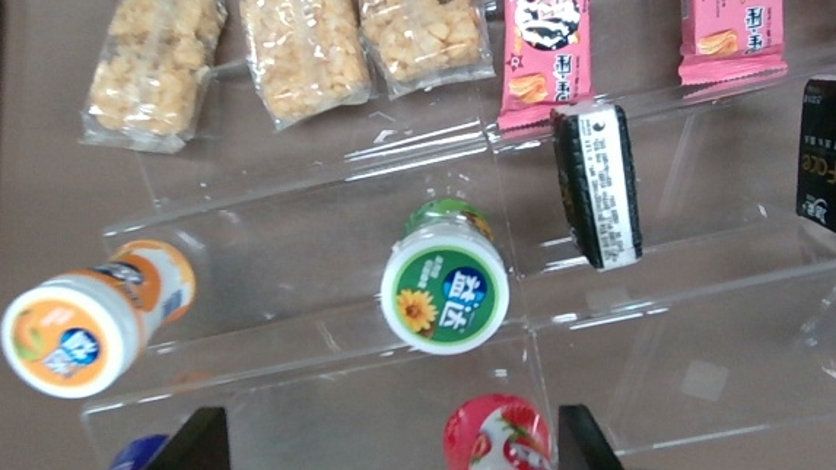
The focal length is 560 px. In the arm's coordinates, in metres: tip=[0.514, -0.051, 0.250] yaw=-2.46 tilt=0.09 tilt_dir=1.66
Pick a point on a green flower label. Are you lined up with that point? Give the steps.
Green flower label: at (445, 289)
Going straight down, the gripper lands at: (422, 301)
Error right in the picture ≈ 0.010 m
Error up in the picture ≈ 0.005 m
Picture right, in the arm's axes = (cos(yaw), sin(yaw)) = (cos(-2.46), sin(-2.46)) = (-0.777, -0.630)
Picture up, in the arm's axes = (-sin(yaw), cos(yaw)) = (0.630, -0.777)
Move = error right × picture right + error up × picture up = 0.010 × (-0.777, -0.630) + 0.005 × (0.630, -0.777) = (-0.005, -0.010) m
New position = tip + move = (0.514, -0.051) + (-0.005, -0.010) = (0.509, -0.061) m
Distance to move = √((-0.005)² + (-0.010)²) = 0.011 m
Lined up (within 0.02 m)? 0.011 < 0.02, so yes
